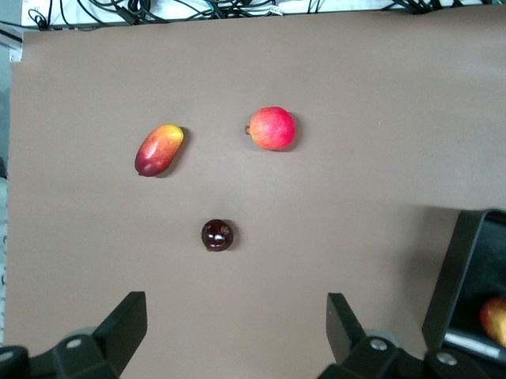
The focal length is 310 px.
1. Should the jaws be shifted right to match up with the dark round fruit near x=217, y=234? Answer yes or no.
no
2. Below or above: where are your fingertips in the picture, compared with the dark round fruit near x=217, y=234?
below
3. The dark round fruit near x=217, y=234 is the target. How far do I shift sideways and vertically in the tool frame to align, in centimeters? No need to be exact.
left 6cm; down 5cm
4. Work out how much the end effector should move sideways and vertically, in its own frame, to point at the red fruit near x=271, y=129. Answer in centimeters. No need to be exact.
right 4cm; up 14cm
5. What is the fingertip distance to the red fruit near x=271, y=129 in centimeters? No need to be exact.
38cm
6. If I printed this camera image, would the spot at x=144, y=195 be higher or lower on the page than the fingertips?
higher
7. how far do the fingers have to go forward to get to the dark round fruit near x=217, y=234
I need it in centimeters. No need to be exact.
39cm
